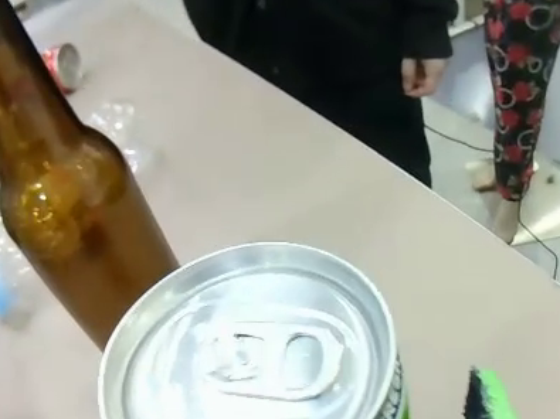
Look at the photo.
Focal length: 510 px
**Let me check the distance from the can seen at [248, 374] to the spot at pixel [182, 204].
[a] 13.7 cm [b] 25.3 cm [c] 46.8 cm**
[b] 25.3 cm

**depth from camera for the can seen at [248, 374]
[a] 12.8 cm [b] 18.6 cm [c] 8.9 cm [d] 26.8 cm**
[c] 8.9 cm

**Which of the spot at pixel [255, 37] and the spot at pixel [238, 174] is at the greater distance from the camera?
[a] the spot at pixel [255, 37] [b] the spot at pixel [238, 174]**
[a] the spot at pixel [255, 37]

**Find the distance between the spot at pixel [525, 343] and the camera.
[a] 42.6 cm [b] 21.0 cm**
[b] 21.0 cm

**How far is it from the spot at pixel [264, 269] over to the spot at pixel [275, 343] (cm)?**
1.8 cm

**Estimate the real-world distance between the spot at pixel [525, 343] and the spot at pixel [255, 37].
[a] 32.4 cm [b] 58.0 cm [c] 185.6 cm [d] 103.8 cm**
[b] 58.0 cm

**the depth at the spot at pixel [182, 204]?
[a] 67.8 cm [b] 33.3 cm**
[b] 33.3 cm

